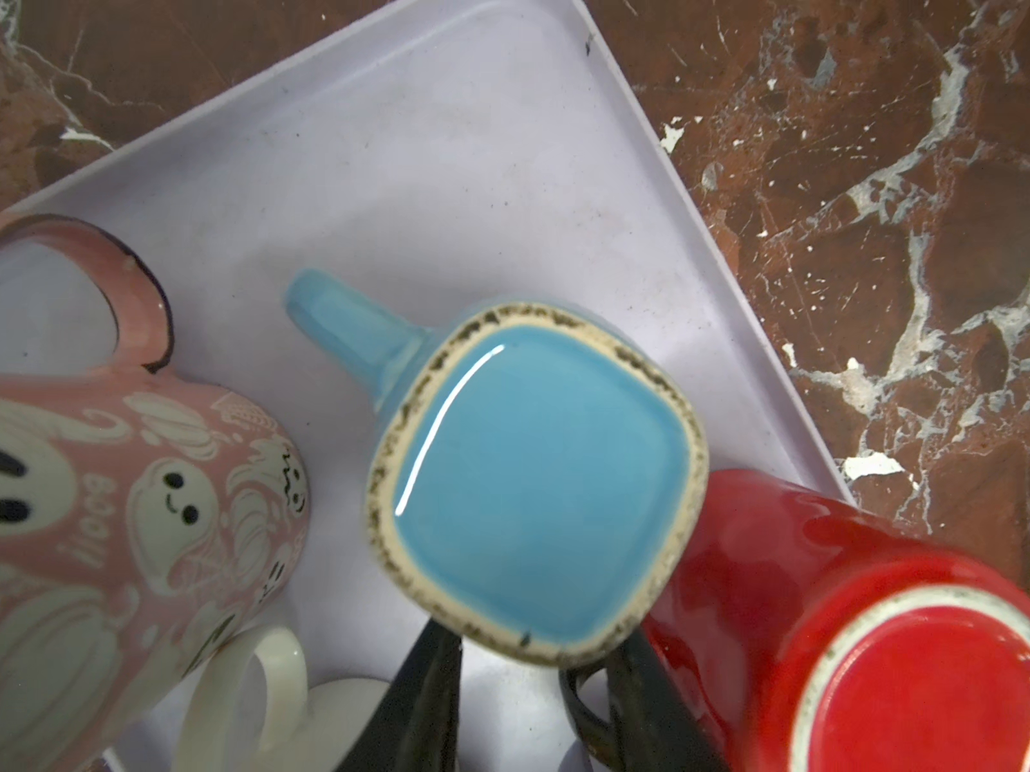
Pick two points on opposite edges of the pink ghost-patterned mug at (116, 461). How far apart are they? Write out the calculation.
True size: about 12.7 cm
Edges: (116, 240), (116, 736)
Size in pixels = 736 - 240 = 496 px
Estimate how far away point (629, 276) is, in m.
0.177
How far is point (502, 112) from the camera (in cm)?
17.3
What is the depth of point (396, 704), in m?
0.067
